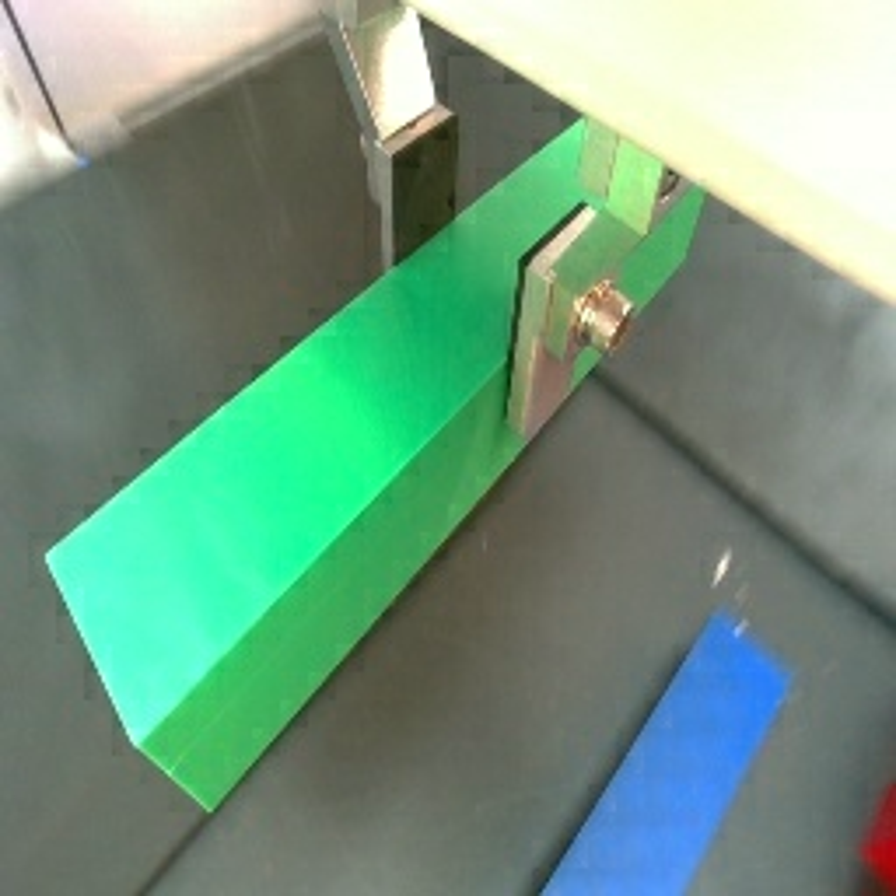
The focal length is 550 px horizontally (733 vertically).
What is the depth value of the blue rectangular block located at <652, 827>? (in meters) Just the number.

0.214

